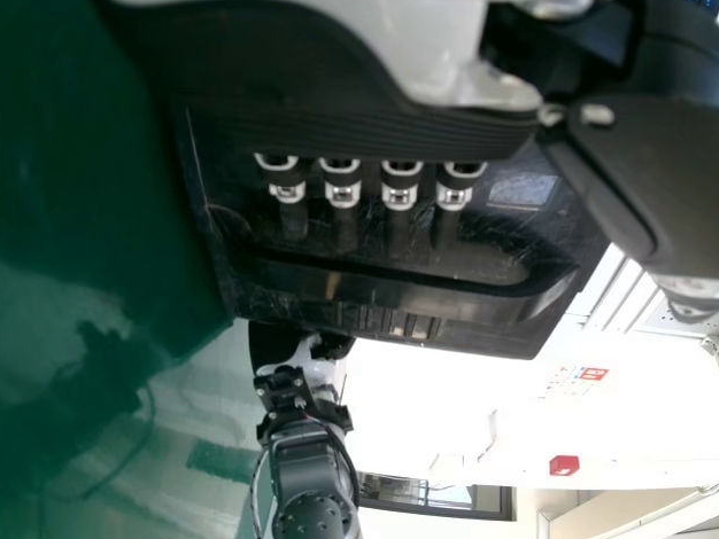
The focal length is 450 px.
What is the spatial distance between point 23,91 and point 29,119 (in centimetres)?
1.1

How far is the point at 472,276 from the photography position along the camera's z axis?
0.798ft

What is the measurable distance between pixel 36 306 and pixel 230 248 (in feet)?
0.389

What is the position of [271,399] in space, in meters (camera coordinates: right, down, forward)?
(-0.061, 0.090, 0.300)

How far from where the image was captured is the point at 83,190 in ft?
0.567

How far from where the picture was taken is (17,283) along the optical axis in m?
0.143

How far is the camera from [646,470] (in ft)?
3.672

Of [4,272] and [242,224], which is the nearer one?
[4,272]

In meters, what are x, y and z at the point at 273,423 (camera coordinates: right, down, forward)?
(-0.060, 0.109, 0.303)

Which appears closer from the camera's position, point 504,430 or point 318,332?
point 318,332

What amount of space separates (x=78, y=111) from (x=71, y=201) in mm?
38

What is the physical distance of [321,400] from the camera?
1.040 ft

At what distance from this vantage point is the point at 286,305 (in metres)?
0.316

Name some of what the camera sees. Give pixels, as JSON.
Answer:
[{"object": "handle", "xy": [396, 294]}]

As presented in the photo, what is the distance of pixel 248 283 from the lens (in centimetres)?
29.8

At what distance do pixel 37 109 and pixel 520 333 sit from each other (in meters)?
0.296

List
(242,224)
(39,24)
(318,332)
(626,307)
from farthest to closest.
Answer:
(626,307), (318,332), (242,224), (39,24)

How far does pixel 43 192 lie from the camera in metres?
0.149
